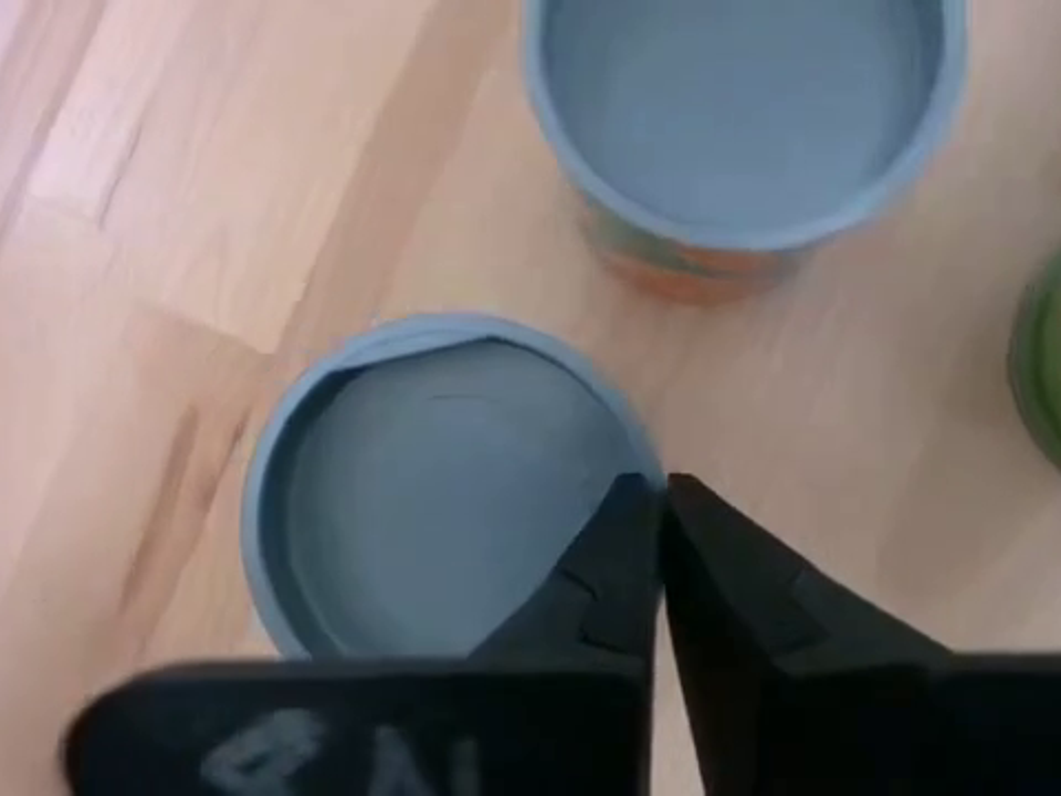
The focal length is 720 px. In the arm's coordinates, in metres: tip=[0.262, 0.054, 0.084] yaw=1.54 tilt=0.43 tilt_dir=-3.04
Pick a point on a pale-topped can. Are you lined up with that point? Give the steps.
Pale-topped can: pixel (438, 498)
Where the gripper would land: (644, 486)
Error right in the picture ≈ -0.034 m
Error up in the picture ≈ 0.003 m
Picture right, in the arm's axes = (cos(yaw), sin(yaw)) = (cos(1.54), sin(1.54)) = (0.031, 1.000)
Picture up, in the arm's axes = (-sin(yaw), cos(yaw)) = (-1.000, 0.031)
Move = error right * picture right + error up * picture up = -0.034 * (0.031, 1.000) + 0.003 * (-1.000, 0.031) = (-0.004, -0.034) m
Goal = tip + move = (0.262, 0.054) + (-0.004, -0.034) = (0.258, 0.020) m
Distance to move = sqrt((-0.004)^2 + (-0.034)^2) = 0.034 m
Lined up (within 0.02 m)? 0.034 >= 0.02, so no
